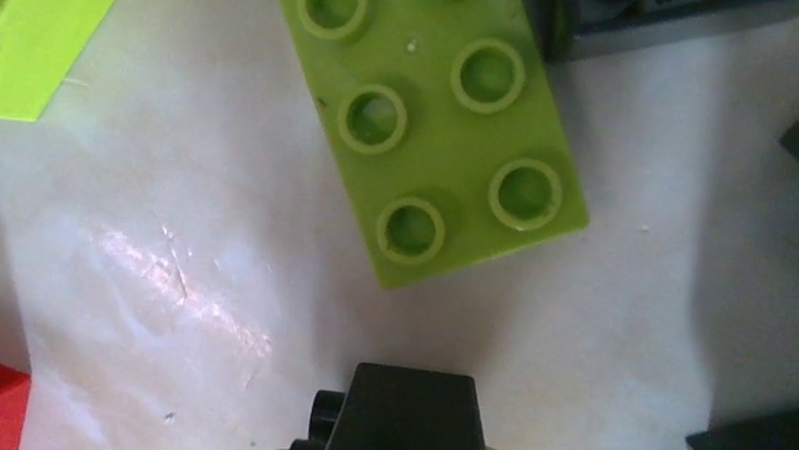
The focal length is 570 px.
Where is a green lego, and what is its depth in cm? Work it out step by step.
Position in the image: (405, 9)
Edges: (317, 100), (529, 30)
Size in the image = √((529 − 317)² + (100 − 30)²) = 223 px
True size ≈ 3.0 cm
Distance from the camera = focal length × true size ÷ size in the image = 570 × 3.0 ÷ 223 = 7.7 cm
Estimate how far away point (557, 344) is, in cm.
9.2
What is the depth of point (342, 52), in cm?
7.9
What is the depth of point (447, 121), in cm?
7.7
